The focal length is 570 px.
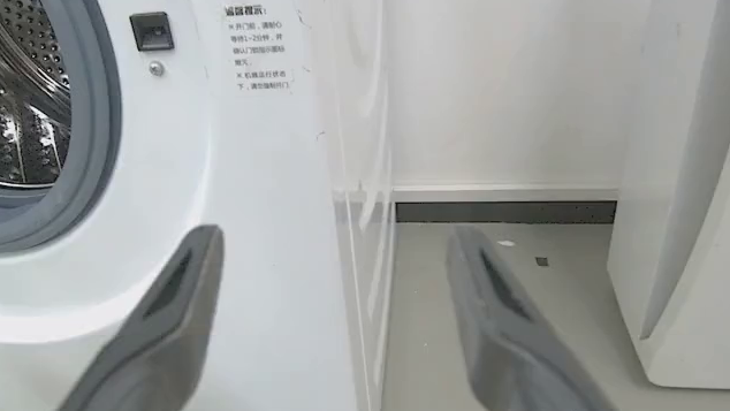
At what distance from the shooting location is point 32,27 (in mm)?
722

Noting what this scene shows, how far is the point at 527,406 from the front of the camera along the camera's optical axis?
0.253ft

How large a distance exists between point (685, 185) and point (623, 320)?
11.13 inches

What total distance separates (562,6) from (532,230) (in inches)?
14.44

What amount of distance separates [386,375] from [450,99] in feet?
1.373

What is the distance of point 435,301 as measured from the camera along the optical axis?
836mm

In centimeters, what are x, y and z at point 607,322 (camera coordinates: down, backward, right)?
(15.7, -77.3, 32.1)

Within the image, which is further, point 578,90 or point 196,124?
point 578,90

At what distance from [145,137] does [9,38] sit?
0.509 m

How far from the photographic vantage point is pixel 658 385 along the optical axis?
0.673m

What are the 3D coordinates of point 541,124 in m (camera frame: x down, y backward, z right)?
(-0.121, -0.873, 0.264)

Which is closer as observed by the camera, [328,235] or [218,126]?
[218,126]

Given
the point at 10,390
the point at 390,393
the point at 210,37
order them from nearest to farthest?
1. the point at 210,37
2. the point at 10,390
3. the point at 390,393

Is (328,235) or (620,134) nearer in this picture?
(328,235)

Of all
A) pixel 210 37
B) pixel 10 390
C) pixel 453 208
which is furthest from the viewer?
pixel 453 208

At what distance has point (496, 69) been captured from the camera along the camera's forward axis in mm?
835

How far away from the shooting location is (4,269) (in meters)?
0.454

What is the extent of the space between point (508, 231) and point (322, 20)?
70.8 cm

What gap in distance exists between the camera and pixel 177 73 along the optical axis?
0.340m

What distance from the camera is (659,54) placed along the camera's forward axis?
1.925 ft

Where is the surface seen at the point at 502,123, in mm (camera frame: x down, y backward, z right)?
(-124, -882, 208)

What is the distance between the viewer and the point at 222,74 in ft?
1.036

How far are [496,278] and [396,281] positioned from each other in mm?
790
